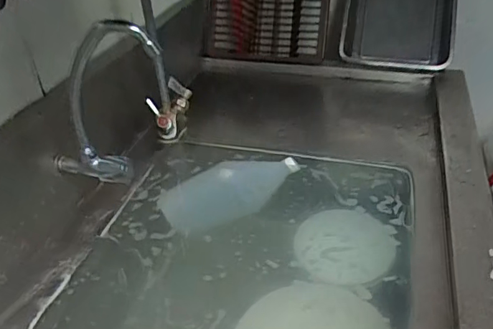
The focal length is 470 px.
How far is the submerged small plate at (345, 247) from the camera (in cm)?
76.4
